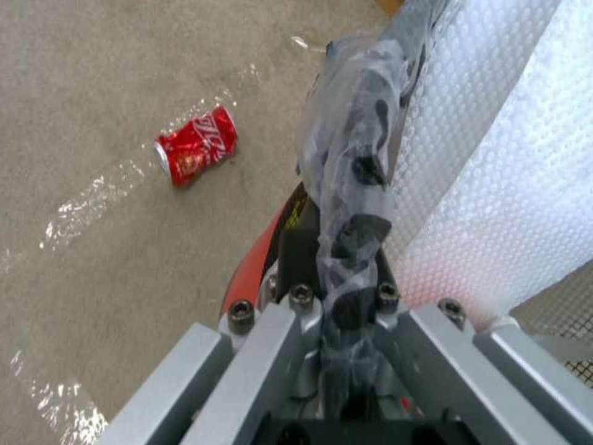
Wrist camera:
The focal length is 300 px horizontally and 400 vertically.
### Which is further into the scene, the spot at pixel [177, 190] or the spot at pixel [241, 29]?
the spot at pixel [241, 29]

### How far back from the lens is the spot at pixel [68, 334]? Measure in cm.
39.0cm

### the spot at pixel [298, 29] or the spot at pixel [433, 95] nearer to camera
the spot at pixel [433, 95]

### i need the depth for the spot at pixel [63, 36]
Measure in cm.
50.9cm

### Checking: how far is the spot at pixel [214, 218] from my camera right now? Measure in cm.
48.9cm

